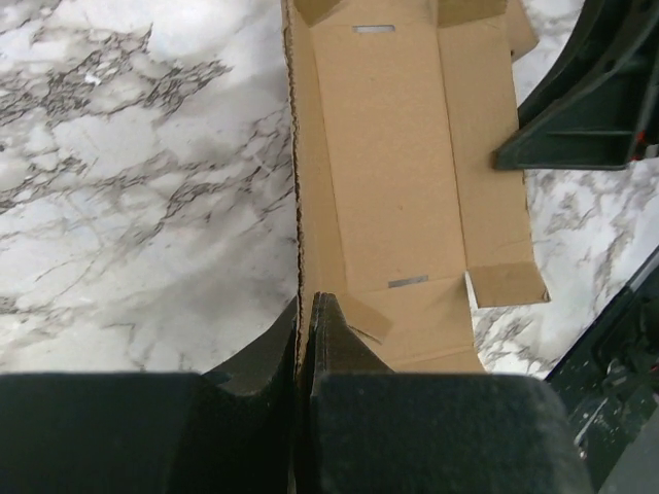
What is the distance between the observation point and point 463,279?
0.959 feet

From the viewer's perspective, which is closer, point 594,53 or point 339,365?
point 339,365

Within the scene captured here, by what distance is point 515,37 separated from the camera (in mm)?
384

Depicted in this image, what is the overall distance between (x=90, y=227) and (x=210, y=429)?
252 mm

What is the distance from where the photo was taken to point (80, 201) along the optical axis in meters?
0.245

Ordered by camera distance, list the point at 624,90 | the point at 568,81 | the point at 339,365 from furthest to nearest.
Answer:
the point at 568,81, the point at 624,90, the point at 339,365

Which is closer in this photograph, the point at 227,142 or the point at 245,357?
the point at 245,357

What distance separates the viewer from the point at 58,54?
0.249 m

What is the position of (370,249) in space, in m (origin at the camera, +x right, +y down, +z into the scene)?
(0.025, -0.002, 0.277)

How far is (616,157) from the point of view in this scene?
25.9 cm

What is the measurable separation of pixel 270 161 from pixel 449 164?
0.131m

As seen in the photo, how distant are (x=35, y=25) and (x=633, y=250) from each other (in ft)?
2.002

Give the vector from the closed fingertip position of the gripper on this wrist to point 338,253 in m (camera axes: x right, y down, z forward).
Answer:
(0.010, -0.018, 0.117)

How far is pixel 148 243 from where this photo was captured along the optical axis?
0.847ft

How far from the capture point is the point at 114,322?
0.803 feet

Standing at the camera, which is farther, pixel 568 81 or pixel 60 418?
pixel 568 81

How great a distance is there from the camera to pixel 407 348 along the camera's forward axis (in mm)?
282

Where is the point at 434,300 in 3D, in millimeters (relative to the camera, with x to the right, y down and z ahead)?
(71, 34, 287)

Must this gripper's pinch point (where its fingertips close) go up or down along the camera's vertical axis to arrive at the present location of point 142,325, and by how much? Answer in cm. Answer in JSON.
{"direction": "down", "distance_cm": 2.7}

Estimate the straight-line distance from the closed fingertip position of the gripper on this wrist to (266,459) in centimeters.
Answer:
9.1

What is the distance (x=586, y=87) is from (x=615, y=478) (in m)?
0.400

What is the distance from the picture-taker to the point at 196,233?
271mm

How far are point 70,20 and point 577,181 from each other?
0.490 m

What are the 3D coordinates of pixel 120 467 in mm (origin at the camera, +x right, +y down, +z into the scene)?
(-15, 15, 29)

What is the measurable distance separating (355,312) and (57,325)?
0.180 m

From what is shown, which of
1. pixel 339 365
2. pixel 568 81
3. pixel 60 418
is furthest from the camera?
pixel 568 81

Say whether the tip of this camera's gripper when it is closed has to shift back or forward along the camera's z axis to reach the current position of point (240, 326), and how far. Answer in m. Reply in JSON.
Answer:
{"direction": "forward", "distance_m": 0.127}
